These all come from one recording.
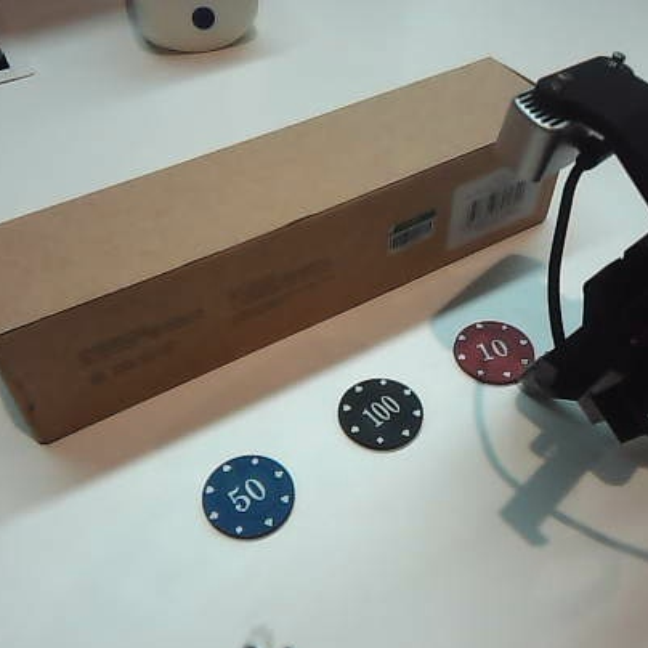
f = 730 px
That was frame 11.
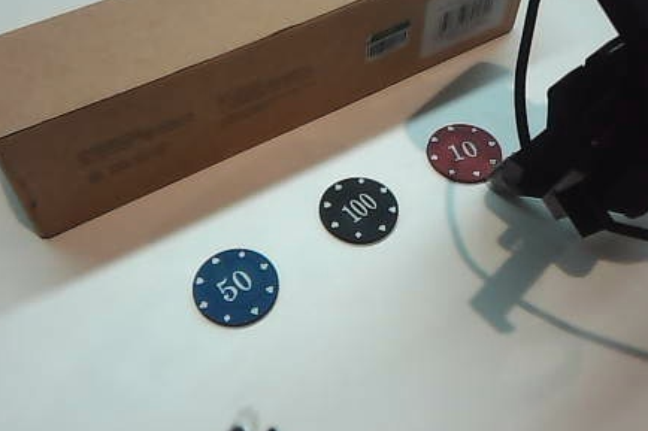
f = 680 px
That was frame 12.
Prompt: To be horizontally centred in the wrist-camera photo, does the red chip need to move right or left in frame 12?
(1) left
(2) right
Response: (1)

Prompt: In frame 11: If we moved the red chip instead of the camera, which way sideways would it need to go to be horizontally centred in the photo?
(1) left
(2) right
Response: (1)

